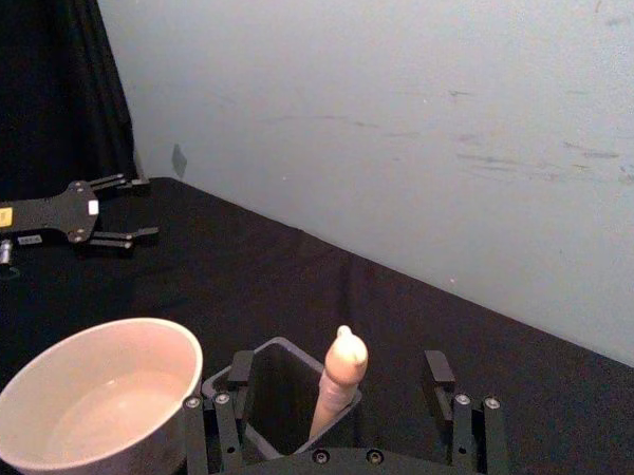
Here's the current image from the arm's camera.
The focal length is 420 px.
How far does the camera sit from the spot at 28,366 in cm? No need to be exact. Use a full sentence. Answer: From the viewpoint of this photo, the spot at 28,366 is 30 cm away.
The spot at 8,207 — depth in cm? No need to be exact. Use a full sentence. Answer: Relative to the camera, the spot at 8,207 sits at a depth of 38 cm.
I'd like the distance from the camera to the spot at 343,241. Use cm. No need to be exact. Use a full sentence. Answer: The distance between the lens and the spot at 343,241 is 58 cm.
